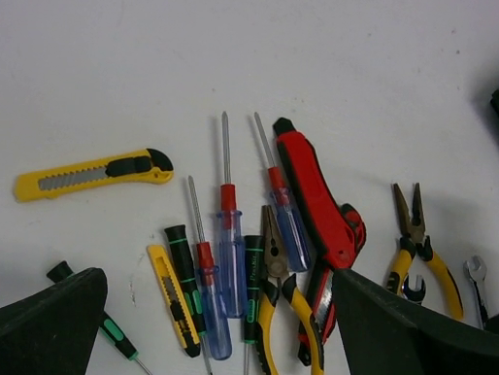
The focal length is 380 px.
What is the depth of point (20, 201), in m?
0.29
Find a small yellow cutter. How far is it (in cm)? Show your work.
Pixel: (147, 165)
Endpoints: (15, 184), (171, 163)
Span in the image = √((171 - 15)² + (184 - 163)²) = 157 px
True span ≈ 12.4 cm
Distance = focal length · true span / span in the image = 380 · 12.4 / 157 = 30.0 cm
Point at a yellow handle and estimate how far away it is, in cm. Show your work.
Pixel: (436, 263)
Endpoints: (432, 255), (462, 317)
Span in the image = √((462 - 432)² + (317 - 255)²) = 69 px
True span ≈ 7.6 cm
Distance = focal length · true span / span in the image = 380 · 7.6 / 69 = 41.9 cm
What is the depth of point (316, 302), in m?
0.35
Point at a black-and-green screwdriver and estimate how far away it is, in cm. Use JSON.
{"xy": [177, 236], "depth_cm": 32.0}
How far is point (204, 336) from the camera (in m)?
0.33
